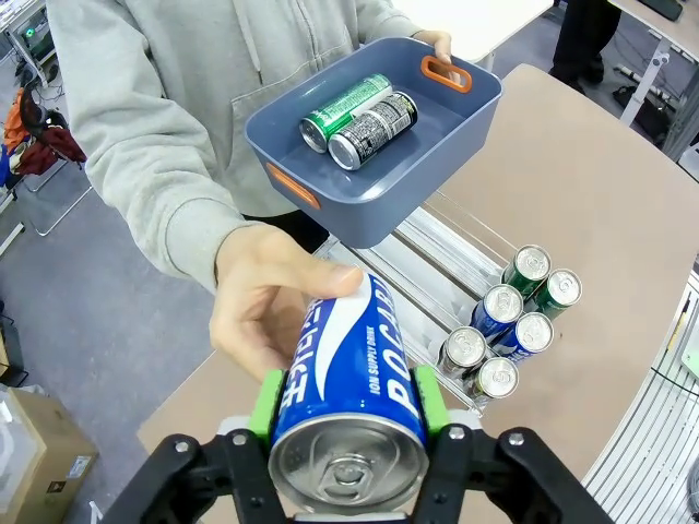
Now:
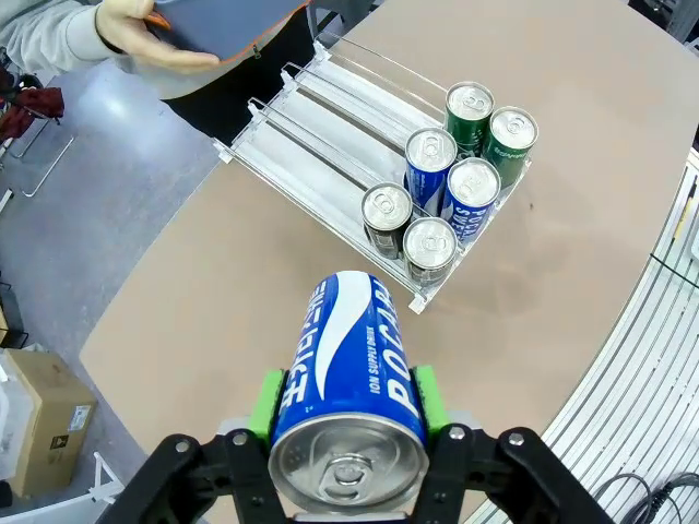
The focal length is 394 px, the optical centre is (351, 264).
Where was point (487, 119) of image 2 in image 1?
[545, 278]
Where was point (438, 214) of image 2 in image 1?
[493, 344]
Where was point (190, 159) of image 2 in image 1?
hidden
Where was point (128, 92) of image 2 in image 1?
hidden
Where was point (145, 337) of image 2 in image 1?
[215, 426]
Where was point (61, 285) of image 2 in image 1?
[69, 332]
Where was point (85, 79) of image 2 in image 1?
hidden
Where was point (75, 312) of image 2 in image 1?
[82, 362]
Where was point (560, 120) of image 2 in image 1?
[587, 259]
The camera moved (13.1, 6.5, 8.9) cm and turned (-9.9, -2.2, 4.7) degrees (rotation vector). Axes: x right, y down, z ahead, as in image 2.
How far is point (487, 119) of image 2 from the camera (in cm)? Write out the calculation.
In image 1: (545, 278)
Lens distortion: too large to triangulate
Estimated depth ≈ 37.9 cm
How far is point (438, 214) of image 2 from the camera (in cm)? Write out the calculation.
In image 1: (493, 344)
Lens distortion: too large to triangulate
Estimated depth ≈ 46.2 cm
